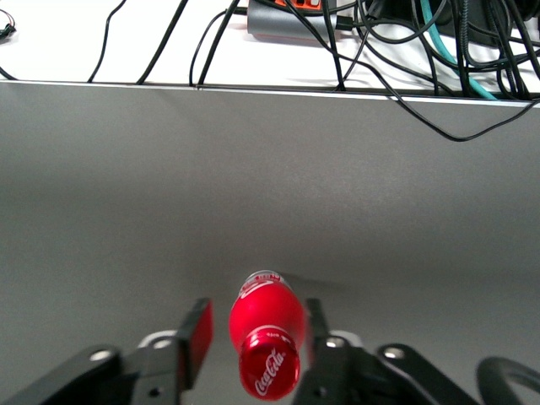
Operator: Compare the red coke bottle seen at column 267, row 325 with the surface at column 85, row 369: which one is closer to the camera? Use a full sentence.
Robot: Out of the red coke bottle seen at column 267, row 325 and the surface at column 85, row 369, closest to the camera is the surface at column 85, row 369.
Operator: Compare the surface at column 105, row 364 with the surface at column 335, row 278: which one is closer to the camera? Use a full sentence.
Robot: Out of the surface at column 105, row 364 and the surface at column 335, row 278, closest to the camera is the surface at column 105, row 364.
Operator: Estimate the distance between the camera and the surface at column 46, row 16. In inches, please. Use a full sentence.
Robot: Relative to the camera, the surface at column 46, row 16 sits at a depth of 13.9 inches.
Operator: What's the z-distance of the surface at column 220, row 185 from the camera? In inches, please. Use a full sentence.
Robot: The surface at column 220, row 185 lies at roughly 12.9 inches from the camera.
